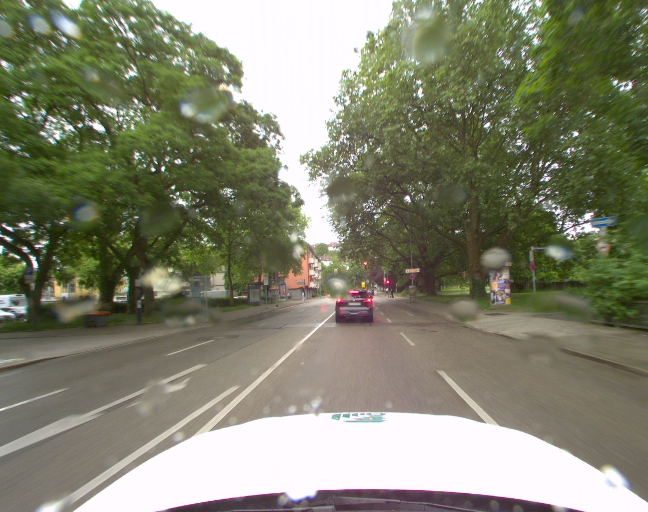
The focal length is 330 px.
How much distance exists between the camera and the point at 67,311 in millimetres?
24481

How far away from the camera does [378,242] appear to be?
50169 millimetres

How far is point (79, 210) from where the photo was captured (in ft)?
42.0

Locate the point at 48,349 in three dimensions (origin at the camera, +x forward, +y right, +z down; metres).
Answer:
(11.13, -8.57, 2.95)

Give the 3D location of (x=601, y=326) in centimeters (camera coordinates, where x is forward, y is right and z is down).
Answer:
(930, 849, 210)

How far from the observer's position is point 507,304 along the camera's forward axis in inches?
766

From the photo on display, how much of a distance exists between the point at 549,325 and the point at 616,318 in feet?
6.92

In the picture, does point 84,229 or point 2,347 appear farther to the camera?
point 84,229

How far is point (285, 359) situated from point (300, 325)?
7862mm

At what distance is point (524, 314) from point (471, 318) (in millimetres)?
2594

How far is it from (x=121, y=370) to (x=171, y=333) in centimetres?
831

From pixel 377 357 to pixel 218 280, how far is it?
231 feet

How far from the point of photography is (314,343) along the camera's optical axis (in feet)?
31.1

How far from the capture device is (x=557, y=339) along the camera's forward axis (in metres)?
7.96

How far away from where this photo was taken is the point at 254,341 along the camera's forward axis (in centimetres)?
1068

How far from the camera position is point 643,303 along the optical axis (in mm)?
8245

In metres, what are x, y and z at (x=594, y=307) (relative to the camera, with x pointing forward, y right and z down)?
(9.70, 8.54, 1.59)

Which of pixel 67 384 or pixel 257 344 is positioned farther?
pixel 257 344

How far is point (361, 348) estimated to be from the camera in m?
8.58

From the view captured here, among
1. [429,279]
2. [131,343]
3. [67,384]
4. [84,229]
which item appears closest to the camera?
[67,384]

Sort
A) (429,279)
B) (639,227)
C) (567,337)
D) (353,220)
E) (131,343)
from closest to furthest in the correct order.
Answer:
1. (567,337)
2. (639,227)
3. (131,343)
4. (353,220)
5. (429,279)

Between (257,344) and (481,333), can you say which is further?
(481,333)

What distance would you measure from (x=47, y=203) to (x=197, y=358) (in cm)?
724
